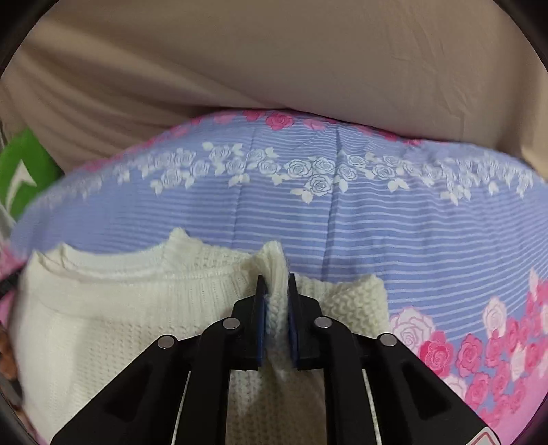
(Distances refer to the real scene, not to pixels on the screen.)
Q: What distance separates the spot at pixel [186, 365] from the spot at pixel [139, 268]? Use a full sentence.
A: The segment joining the spot at pixel [186, 365] and the spot at pixel [139, 268] has a length of 106 millimeters.
Q: Camera-to-spot at pixel [211, 279] range? Use a full sentence.
A: As far as I can tell, the spot at pixel [211, 279] is 129 millimeters from the camera.
Q: Measure the straight-line distance from the spot at pixel [223, 287] to the spot at pixel [211, 279]. Use a full sentence.
A: A straight line from the spot at pixel [223, 287] to the spot at pixel [211, 279] would be 10 millimeters long.
Q: Say the depth of the spot at pixel [139, 268]. Use a full sentence.
A: The spot at pixel [139, 268] lies at roughly 136 millimeters from the camera.
Q: The spot at pixel [408, 215] or the spot at pixel [223, 287], which one's closer? Use a full sentence.
A: For the spot at pixel [223, 287] versus the spot at pixel [408, 215], closer to the camera is the spot at pixel [223, 287].
